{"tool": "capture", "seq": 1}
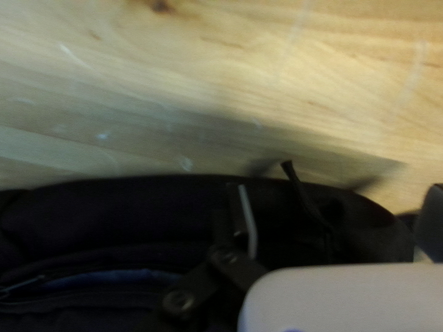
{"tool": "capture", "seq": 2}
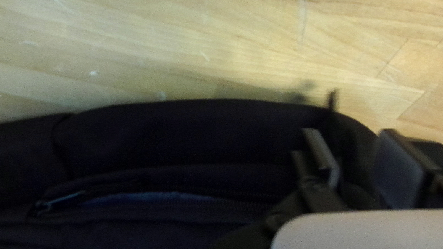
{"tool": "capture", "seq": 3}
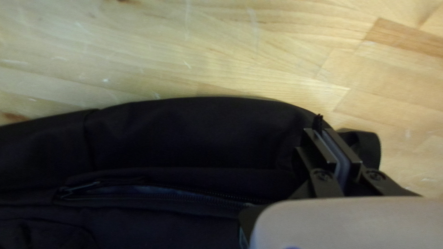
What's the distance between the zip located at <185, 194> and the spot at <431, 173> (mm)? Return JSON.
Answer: {"result_mm": 306}
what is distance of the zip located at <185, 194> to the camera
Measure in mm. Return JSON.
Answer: {"result_mm": 194}
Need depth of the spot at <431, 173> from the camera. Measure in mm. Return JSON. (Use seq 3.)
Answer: {"result_mm": 298}
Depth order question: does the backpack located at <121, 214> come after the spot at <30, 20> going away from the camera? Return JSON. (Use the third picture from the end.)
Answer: {"result": true}
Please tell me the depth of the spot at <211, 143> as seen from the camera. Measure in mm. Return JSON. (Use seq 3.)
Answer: {"result_mm": 197}
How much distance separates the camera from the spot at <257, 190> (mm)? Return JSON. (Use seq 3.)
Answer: {"result_mm": 186}
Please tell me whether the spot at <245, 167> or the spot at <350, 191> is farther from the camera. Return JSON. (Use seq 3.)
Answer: {"result": "spot at <245, 167>"}
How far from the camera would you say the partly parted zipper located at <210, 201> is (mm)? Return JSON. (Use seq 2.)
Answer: {"result_mm": 180}
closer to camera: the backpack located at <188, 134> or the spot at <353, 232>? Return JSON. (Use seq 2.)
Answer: {"result": "spot at <353, 232>"}
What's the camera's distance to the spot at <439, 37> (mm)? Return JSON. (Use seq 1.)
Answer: {"result_mm": 109}
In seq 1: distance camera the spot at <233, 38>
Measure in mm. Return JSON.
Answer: {"result_mm": 110}
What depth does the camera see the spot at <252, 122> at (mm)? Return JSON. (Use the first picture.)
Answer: {"result_mm": 141}
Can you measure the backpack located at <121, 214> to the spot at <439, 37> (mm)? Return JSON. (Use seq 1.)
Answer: {"result_mm": 150}
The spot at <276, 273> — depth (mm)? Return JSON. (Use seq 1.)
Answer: {"result_mm": 81}
